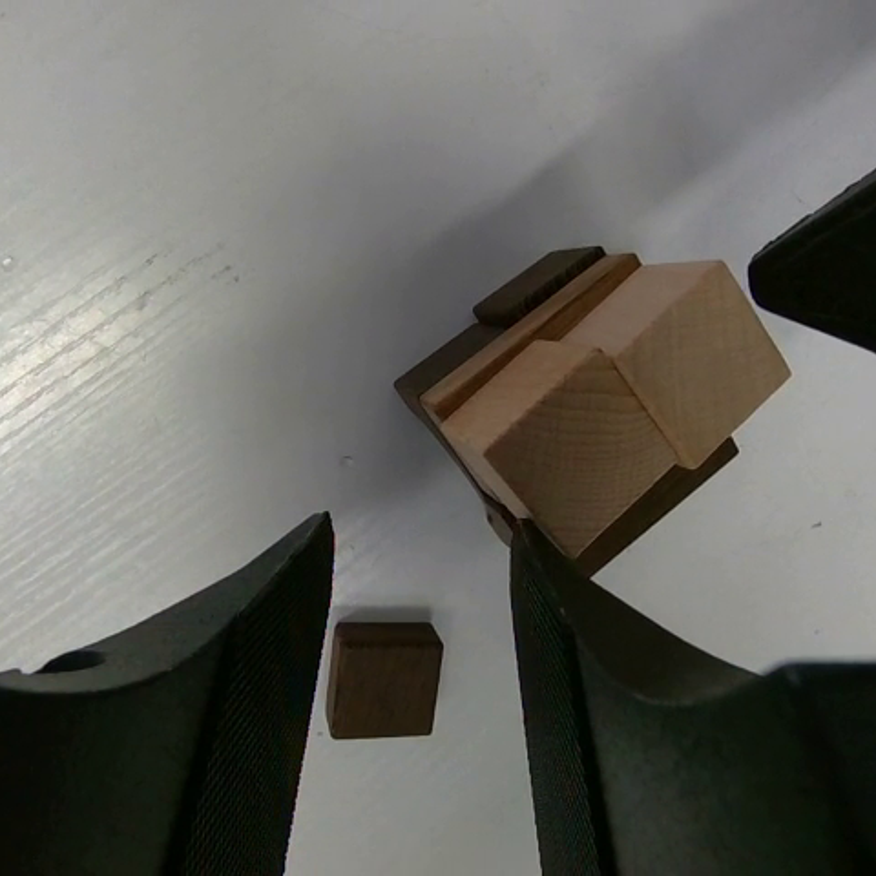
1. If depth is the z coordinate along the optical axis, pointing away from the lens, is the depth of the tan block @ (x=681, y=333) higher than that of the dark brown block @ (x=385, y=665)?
No.
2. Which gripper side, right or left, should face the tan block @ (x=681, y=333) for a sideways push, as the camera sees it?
Right.
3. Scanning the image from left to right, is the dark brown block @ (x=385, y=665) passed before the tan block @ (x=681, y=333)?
Yes.
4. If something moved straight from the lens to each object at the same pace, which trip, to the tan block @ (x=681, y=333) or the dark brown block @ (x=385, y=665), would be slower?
The dark brown block.
